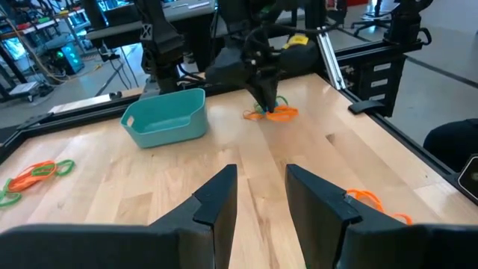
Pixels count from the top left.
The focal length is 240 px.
### What's the depth of the teal basket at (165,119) in this frame (centimeters)? No need to be exact.
About 51 cm.

